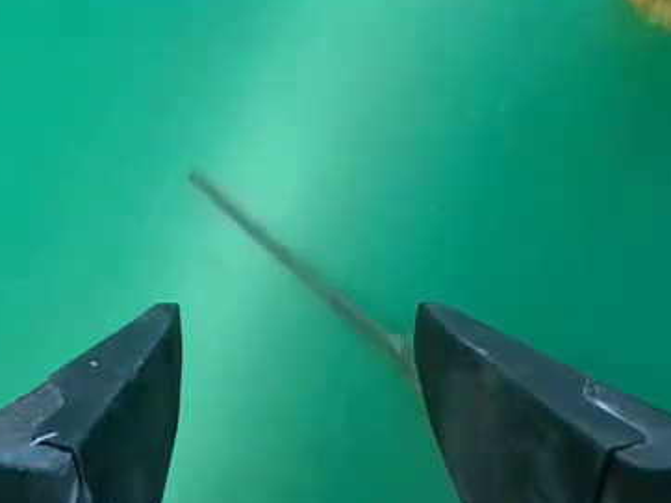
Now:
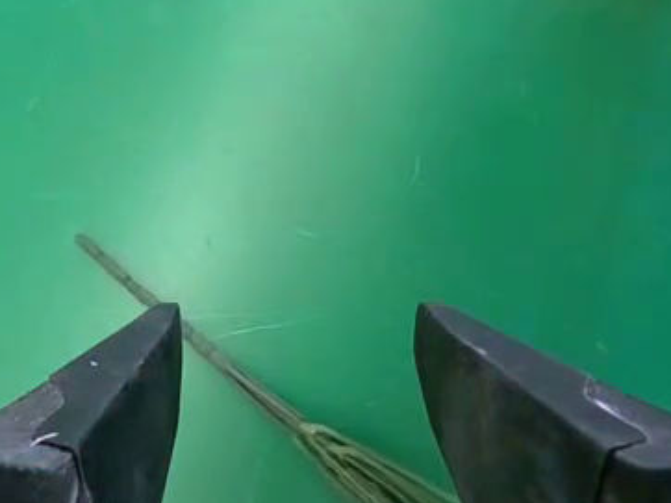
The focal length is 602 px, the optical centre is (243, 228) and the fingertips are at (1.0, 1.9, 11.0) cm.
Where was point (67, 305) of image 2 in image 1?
[181, 233]
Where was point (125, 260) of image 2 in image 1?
[233, 195]
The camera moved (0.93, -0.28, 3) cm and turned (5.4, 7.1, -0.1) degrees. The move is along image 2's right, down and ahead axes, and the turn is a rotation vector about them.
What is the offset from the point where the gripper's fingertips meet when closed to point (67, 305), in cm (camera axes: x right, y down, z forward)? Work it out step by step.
Same point in image 1: (181, 233)
Lens distortion: small
Without the rotation = (181, 233) rotated by (-5.4, -7.1, 0.1) degrees = (104, 291)
Disparity in x = 104 - 67 = 37 px
Pixels from centre = 104 - 243 = -139 px
Depth = (focal length * move right - pixels from centre * move ahead) / disparity = (602 * 0.93 - (-139) * 3) / 37 = (559.86 - (-417)) / 37 = 976.86 / 37 = 26.4 cm
Right of the camera = (x - centre x) * depth / focal length = (67 - 243) * 26.4 / 602 = -7.7 cm
Down from the camera = (y - centre y) * depth / focal length = (305 - 228) * 26.4 / 602 = 3.4 cm
Offset = (right, down, depth) - fingertips = (-7.7, 3.4, 26.4) - (1.0, 1.9, 11.0) = (-8.7, 1.5, 15.4) cm
Would the fingertips close on that exact spot? no
